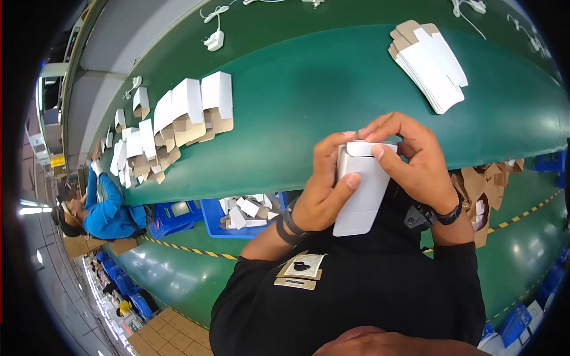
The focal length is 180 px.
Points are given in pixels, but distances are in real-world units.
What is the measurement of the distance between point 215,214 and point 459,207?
118.5 cm

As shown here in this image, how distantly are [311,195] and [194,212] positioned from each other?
1417mm

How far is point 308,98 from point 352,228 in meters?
0.263

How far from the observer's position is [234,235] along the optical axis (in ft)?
3.362

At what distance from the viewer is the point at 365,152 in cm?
19.2

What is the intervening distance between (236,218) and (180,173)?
0.541 meters

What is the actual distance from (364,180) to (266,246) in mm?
236

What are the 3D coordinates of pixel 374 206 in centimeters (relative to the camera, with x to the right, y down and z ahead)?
(10.3, 4.0, 24.4)

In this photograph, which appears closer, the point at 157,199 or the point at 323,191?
the point at 323,191

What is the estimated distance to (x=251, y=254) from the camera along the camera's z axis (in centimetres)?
34.9

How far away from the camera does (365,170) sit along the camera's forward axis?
0.668 ft

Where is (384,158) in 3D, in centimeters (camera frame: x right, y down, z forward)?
(8.6, -2.0, 17.6)

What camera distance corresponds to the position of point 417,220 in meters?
0.214

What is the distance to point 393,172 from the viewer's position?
0.558 ft

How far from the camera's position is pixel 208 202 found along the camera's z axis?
102.6 cm

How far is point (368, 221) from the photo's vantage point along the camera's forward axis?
26.3cm

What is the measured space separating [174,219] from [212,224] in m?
0.458

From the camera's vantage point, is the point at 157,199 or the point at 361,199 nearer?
the point at 361,199

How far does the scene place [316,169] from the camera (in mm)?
218

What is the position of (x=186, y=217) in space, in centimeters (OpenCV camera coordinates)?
(-94.1, 32.1, 124.6)
